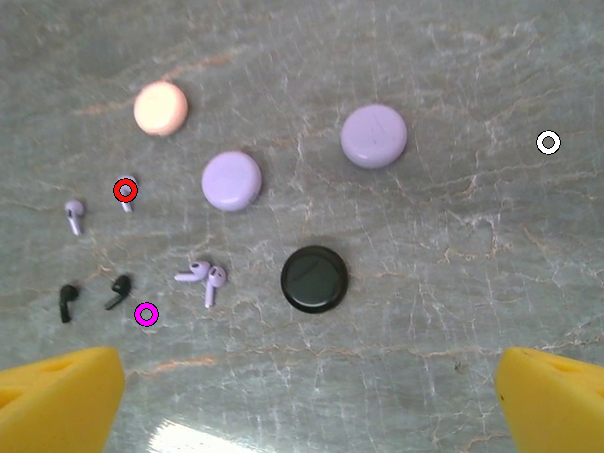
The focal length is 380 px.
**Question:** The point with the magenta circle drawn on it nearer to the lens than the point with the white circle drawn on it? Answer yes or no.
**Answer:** no

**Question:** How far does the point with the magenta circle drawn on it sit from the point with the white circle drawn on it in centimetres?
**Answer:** around 33.7 centimeters

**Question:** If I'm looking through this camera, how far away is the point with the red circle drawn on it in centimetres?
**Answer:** around 33.5 centimeters

